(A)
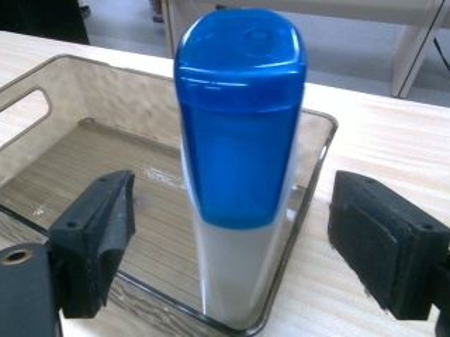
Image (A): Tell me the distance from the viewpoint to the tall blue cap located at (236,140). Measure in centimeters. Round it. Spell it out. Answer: Seven centimetres
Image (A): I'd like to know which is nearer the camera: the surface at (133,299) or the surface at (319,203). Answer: The surface at (133,299)
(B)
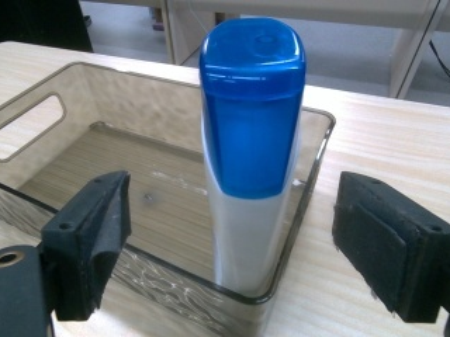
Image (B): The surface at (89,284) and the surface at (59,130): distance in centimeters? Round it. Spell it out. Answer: Twenty-nine centimetres
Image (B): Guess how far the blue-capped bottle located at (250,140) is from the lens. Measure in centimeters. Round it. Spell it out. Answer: Nine centimetres
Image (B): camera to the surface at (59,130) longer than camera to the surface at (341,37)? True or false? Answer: False
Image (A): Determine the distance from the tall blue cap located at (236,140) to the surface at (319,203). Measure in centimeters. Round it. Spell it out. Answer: Twenty-one centimetres
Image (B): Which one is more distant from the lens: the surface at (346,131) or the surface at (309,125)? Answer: The surface at (346,131)
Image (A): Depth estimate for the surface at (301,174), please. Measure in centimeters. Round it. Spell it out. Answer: Twenty-seven centimetres
